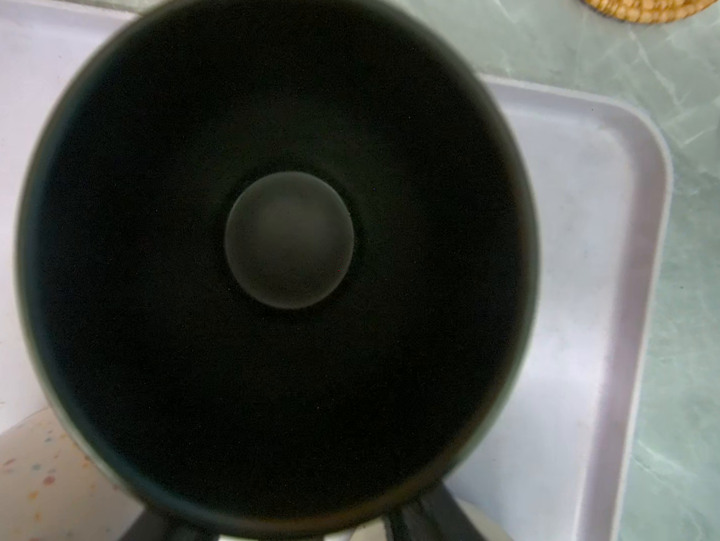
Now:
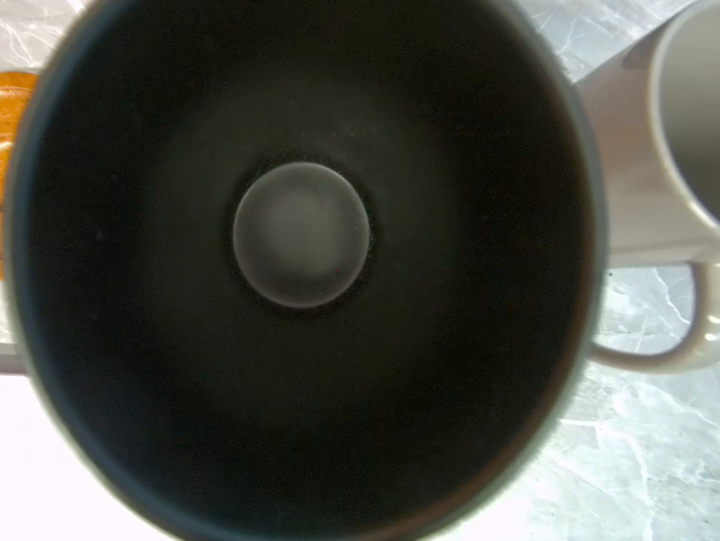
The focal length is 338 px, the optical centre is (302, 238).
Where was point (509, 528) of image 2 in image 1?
out of view
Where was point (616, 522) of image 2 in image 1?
out of view
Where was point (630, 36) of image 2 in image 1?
out of view
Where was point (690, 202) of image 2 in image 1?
out of view
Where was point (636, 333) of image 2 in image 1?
out of view
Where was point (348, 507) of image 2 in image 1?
on the gripper
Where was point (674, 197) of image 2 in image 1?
out of view
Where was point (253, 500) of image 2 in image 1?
on the gripper
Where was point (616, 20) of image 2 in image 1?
out of view
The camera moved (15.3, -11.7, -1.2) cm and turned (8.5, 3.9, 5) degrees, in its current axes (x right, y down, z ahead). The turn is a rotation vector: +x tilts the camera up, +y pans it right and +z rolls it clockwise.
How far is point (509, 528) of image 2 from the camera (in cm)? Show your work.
In image 1: out of view, so can't triangulate
Depth ~ 19.3 cm
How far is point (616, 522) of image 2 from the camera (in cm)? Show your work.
In image 1: out of view, so can't triangulate
Depth ~ 19.9 cm
